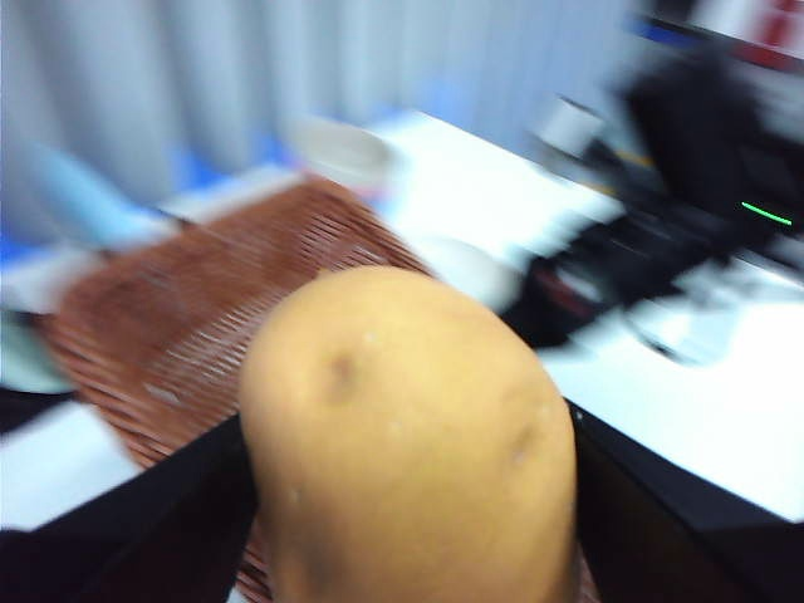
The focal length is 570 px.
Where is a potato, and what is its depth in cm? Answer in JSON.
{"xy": [408, 441], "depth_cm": 8.3}
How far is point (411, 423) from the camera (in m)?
0.084
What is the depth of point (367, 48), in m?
0.943
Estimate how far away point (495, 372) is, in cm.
9.3
